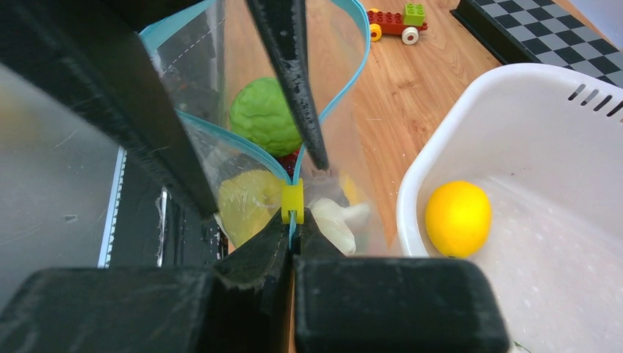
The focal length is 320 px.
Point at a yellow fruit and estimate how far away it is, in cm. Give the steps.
Pixel: (457, 216)
Edges: (425, 219), (491, 219)
Apparent size = 491 - 425 = 66 px
Actual size ≈ 6.5 cm
Depth = focal length · actual size / apparent size = 320 · 6.5 / 66 = 31.5 cm
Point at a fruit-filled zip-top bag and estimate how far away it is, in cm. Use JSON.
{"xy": [247, 108], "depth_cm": 26.2}
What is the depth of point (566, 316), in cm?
32.3
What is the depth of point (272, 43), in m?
0.080
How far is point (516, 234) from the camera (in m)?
0.369
